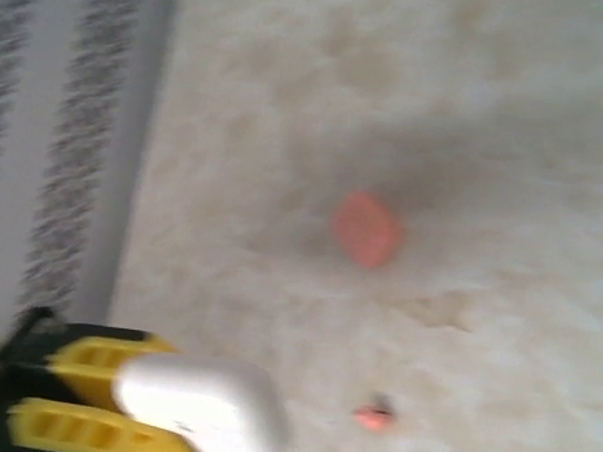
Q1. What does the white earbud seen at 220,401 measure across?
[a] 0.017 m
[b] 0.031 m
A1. b

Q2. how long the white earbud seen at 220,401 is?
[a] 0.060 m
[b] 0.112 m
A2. a

